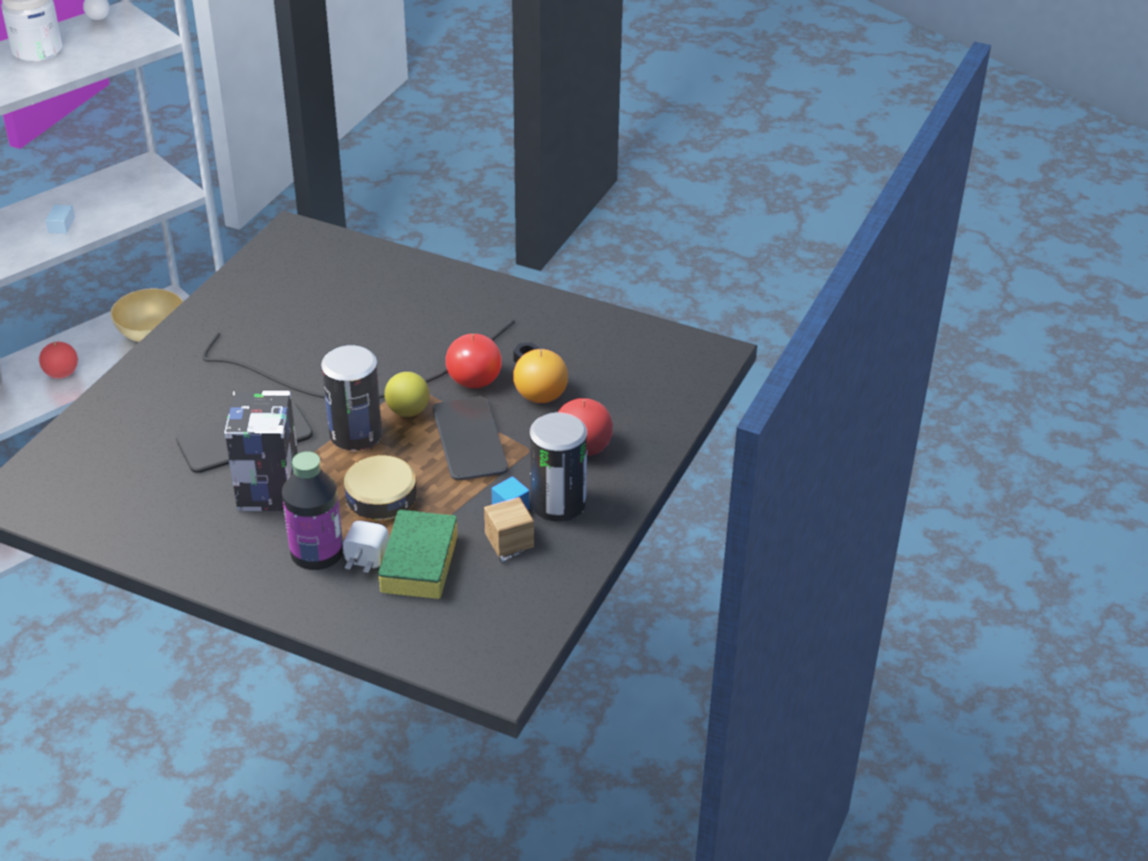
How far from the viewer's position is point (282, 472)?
2005 mm

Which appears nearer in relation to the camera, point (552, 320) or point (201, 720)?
point (552, 320)

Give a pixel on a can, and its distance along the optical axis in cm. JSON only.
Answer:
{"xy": [558, 467], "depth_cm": 197.4}

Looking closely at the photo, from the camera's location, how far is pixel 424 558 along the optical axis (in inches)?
76.47

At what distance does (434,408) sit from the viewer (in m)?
2.183

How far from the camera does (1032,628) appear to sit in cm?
314.0

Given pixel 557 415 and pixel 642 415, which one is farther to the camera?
pixel 642 415

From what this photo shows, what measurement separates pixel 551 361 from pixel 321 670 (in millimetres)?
1095

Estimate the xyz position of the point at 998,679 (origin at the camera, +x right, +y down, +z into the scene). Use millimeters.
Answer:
(756, 444, 3044)

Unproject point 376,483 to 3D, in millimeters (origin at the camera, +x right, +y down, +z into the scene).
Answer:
(-235, 63, 2033)

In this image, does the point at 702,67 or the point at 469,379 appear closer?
the point at 469,379

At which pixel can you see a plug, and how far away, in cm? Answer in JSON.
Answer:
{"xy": [365, 545], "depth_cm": 195.1}

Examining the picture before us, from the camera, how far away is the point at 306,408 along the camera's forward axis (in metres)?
2.194

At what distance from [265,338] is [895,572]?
1.448 meters

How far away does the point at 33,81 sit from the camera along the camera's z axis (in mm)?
2772

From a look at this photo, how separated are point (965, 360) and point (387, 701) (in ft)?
5.057

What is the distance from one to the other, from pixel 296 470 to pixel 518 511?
264 millimetres

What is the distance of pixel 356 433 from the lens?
210.6cm

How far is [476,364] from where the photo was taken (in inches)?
86.00
